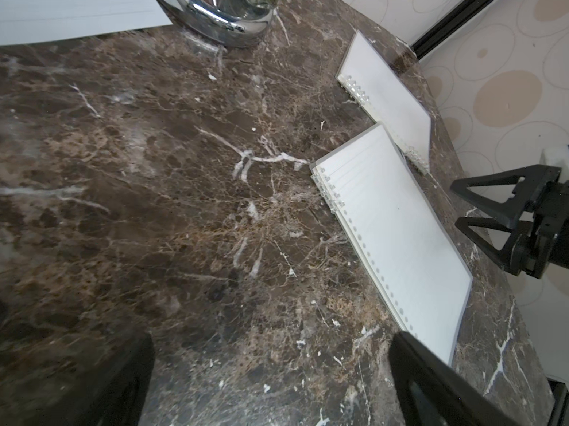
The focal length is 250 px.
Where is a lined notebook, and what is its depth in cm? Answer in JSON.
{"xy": [415, 265], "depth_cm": 30.3}
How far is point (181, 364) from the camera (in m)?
0.144
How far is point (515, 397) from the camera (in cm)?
34.5
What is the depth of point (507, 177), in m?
0.270
